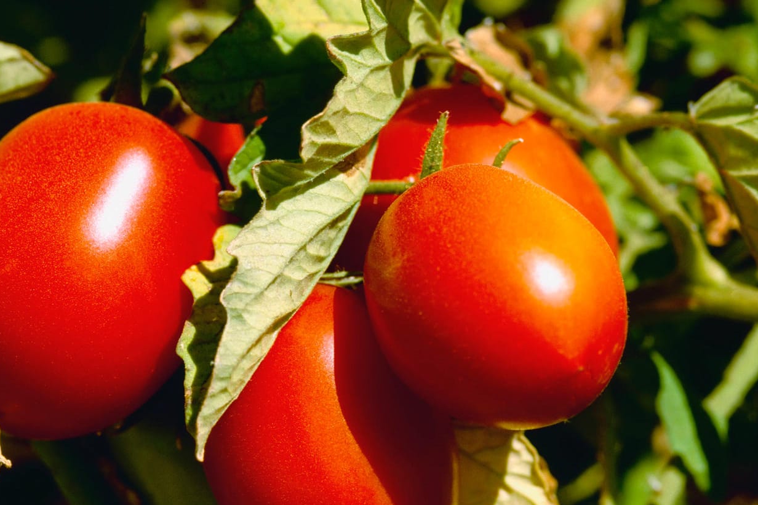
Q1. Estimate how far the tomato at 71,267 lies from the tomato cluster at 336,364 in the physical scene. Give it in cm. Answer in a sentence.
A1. The straight-line distance between the tomato cluster at 336,364 and the tomato at 71,267 is 5.1cm.

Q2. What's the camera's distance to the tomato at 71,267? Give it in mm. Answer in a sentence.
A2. The tomato at 71,267 sits 223mm from the camera.

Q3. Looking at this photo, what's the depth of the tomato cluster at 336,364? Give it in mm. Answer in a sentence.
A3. The depth of the tomato cluster at 336,364 is 226mm.

